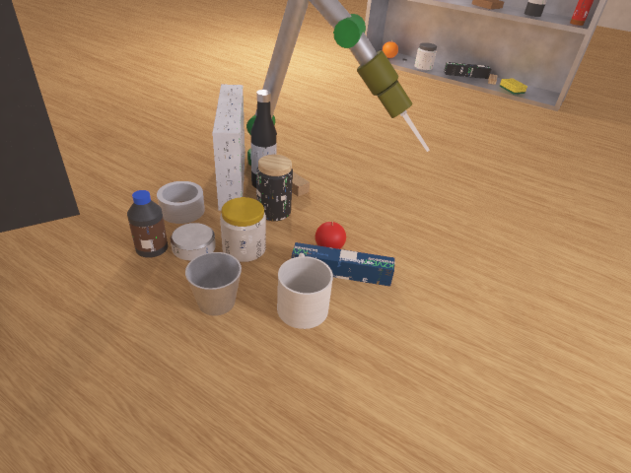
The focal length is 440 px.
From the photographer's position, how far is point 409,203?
107.2cm

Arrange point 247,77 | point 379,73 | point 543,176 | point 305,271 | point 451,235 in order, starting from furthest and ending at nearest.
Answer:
point 247,77
point 543,176
point 451,235
point 379,73
point 305,271

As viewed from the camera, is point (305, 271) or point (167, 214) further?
point (167, 214)

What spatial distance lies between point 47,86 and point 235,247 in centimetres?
111.9

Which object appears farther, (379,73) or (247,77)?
(247,77)

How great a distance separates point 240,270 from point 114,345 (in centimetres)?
22.6

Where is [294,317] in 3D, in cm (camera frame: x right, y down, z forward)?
(-3.5, 13.5, 72.9)

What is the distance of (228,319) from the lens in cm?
74.6

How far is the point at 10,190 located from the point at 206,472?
0.487 meters

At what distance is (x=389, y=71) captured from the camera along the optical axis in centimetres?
92.0

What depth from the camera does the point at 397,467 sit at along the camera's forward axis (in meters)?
0.573

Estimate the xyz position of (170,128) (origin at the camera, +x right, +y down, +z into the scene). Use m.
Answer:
(-0.430, -0.319, 1.295)

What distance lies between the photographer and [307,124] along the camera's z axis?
1.387m

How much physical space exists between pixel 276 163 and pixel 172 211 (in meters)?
0.243

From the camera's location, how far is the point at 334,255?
831 mm

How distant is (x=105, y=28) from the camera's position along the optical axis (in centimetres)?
206.8

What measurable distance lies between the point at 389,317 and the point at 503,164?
73.8cm

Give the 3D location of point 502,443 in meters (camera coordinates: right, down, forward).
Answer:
(0.260, 0.289, 0.609)

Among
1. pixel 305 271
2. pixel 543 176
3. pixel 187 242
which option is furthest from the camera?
pixel 543 176

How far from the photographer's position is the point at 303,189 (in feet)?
3.470

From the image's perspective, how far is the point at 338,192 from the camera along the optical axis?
1087 millimetres

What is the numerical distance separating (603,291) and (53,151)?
1.014 meters
